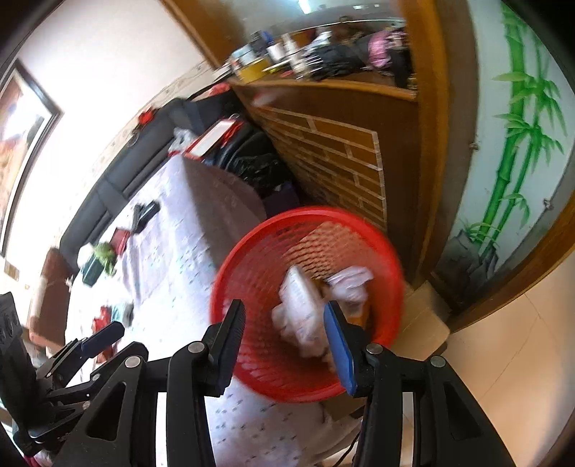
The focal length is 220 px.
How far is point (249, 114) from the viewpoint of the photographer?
1.165 m

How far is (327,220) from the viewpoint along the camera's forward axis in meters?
0.248

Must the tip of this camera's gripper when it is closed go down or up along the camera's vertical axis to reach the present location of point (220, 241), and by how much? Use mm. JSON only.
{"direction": "up", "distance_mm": 48}

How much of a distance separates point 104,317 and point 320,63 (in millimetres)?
738

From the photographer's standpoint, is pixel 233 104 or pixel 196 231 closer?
pixel 196 231

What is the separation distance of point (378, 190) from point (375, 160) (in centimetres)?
10.3

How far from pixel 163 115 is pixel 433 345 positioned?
1.802 metres

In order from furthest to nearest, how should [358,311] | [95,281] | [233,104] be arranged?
[233,104] > [95,281] > [358,311]

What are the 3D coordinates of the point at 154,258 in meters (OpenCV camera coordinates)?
(-0.284, 0.024, 0.428)

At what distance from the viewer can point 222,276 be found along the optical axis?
10.28 inches

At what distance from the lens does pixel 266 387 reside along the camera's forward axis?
7.02 inches

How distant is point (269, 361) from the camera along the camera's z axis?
0.245 meters

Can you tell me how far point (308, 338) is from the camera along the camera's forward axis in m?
0.242

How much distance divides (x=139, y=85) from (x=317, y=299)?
6.224ft

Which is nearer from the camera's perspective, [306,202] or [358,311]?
[358,311]

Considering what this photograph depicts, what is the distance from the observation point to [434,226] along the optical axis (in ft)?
1.414

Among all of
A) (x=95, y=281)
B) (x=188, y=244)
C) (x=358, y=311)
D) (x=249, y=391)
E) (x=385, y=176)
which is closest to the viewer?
(x=249, y=391)

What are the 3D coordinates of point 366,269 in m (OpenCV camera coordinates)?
(0.100, 0.027, 0.251)

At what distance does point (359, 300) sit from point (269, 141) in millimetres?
1031

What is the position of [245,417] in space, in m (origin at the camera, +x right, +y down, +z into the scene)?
(-0.043, 0.196, 0.196)

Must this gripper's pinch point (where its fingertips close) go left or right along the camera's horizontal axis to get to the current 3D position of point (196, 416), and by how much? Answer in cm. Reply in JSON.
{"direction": "left", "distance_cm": 2.6}

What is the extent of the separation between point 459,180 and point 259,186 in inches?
33.75

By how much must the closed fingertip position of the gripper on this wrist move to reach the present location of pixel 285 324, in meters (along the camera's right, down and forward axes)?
(0.002, 0.077, 0.182)

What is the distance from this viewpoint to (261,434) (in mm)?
180

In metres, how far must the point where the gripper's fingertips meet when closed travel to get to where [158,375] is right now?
0.083

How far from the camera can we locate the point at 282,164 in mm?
1043

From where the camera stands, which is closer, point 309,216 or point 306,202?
point 309,216
